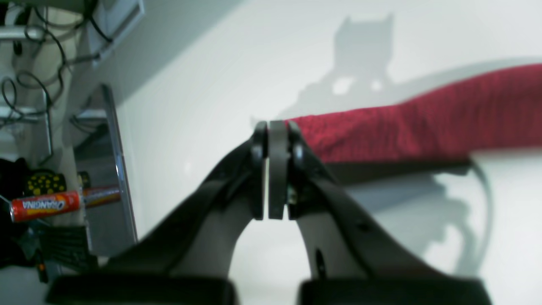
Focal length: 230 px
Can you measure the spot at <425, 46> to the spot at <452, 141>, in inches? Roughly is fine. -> Approx. 3 inches
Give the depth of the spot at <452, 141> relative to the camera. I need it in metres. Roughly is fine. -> Approx. 0.16 metres
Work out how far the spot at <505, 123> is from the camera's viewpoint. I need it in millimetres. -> Approx. 141 millimetres
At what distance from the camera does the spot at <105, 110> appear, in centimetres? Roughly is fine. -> Approx. 50 centimetres
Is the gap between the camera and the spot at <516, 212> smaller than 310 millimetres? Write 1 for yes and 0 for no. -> 1
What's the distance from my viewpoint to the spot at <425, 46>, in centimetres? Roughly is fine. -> Approx. 16 centimetres
